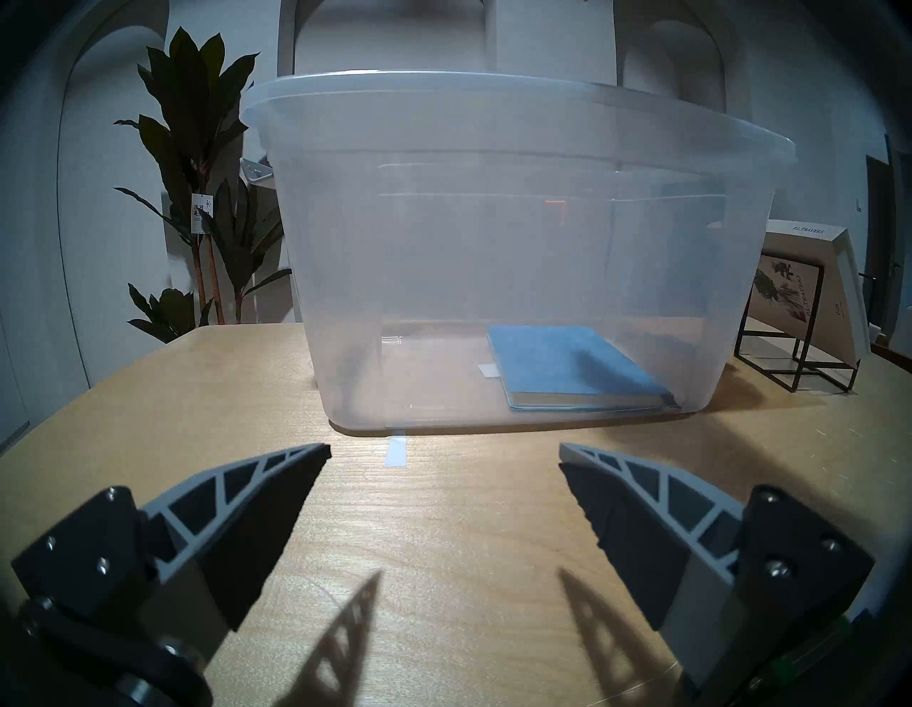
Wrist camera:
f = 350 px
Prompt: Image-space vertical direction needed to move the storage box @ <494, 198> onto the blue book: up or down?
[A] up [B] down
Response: B

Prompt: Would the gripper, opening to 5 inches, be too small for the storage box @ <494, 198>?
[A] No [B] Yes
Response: B

